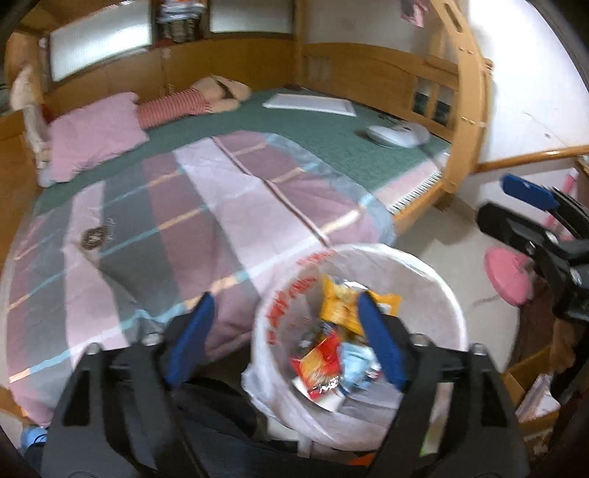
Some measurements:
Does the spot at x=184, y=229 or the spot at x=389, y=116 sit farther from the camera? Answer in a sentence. Ranking the spot at x=184, y=229 and the spot at x=389, y=116 by depth, the farther comes out as the spot at x=389, y=116.
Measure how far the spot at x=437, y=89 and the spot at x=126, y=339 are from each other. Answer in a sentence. distance from the spot at x=437, y=89 to the spot at x=126, y=339 is roughly 152.9 cm
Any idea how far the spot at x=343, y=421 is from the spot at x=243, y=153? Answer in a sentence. The distance of the spot at x=343, y=421 from the spot at x=243, y=153 is about 70.4 cm.
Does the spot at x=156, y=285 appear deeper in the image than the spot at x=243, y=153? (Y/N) N.
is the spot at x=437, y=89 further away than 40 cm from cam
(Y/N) Y.
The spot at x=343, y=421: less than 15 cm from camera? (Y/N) N.
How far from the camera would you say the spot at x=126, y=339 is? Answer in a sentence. In camera coordinates, the spot at x=126, y=339 has a depth of 25.5 cm.
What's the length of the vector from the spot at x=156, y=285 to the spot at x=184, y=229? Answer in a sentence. As the crow flies, the spot at x=156, y=285 to the spot at x=184, y=229 is 13.4 cm.
